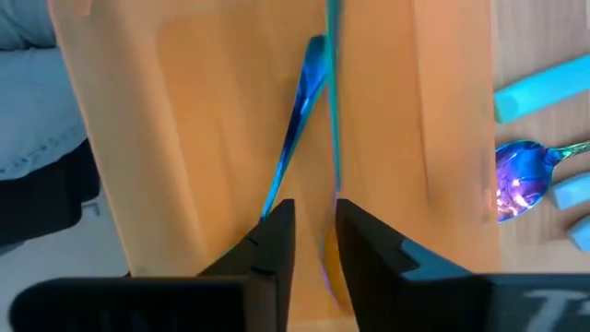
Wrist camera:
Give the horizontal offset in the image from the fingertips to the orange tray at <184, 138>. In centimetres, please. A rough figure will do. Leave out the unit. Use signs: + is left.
+9
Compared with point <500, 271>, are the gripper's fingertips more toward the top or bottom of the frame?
top
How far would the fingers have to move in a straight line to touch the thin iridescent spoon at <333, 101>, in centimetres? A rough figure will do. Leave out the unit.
10
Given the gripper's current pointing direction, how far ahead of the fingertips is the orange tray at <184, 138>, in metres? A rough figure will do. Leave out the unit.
0.11
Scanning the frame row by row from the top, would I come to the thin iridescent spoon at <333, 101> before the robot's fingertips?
yes
